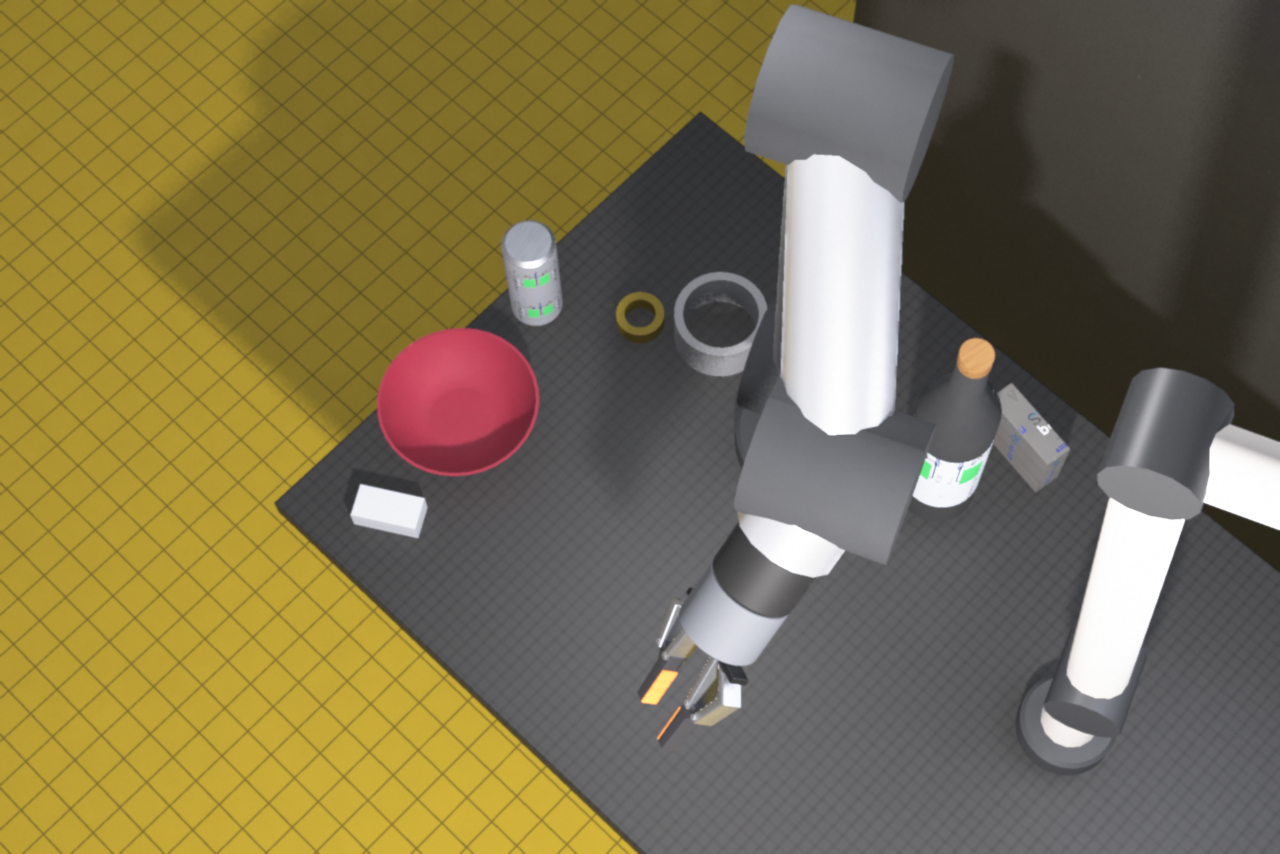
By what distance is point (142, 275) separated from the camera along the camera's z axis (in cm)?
285.4

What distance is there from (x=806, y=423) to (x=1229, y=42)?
0.746 metres

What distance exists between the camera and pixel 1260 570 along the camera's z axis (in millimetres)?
1949

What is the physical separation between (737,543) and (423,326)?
55.41 inches

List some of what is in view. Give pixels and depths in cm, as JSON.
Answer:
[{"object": "bottle", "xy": [957, 433], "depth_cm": 179.3}, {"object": "can", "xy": [532, 272], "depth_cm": 195.6}]

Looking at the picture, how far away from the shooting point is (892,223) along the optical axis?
139.2 centimetres

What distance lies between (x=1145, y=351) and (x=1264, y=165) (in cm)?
46.1

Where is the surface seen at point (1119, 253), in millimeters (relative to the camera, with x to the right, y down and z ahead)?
(549, -199, 2307)

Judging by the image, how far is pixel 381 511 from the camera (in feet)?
6.432

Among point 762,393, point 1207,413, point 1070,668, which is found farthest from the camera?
point 762,393

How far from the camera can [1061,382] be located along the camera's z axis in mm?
2638

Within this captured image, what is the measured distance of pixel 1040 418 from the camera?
6.357 feet

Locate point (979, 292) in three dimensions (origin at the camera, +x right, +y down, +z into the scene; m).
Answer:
(0.442, -0.175, 2.627)

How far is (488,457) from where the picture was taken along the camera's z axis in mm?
1995

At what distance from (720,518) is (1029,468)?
1.000 ft

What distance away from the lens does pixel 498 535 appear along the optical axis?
1.977 meters

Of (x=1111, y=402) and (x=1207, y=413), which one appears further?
(x=1111, y=402)

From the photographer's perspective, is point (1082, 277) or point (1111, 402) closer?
point (1082, 277)
